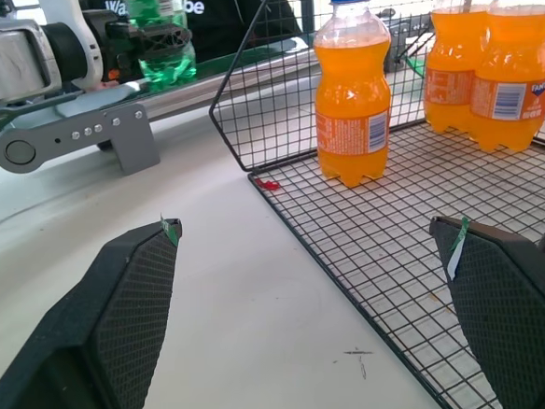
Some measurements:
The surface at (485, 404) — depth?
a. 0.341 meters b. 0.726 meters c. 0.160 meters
c

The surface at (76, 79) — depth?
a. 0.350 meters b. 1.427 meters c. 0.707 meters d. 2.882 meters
a

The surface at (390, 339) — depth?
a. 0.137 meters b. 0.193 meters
b

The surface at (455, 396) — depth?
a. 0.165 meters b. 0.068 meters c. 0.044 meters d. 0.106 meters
a

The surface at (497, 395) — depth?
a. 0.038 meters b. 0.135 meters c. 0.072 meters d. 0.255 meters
c

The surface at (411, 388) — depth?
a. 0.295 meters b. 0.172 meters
b

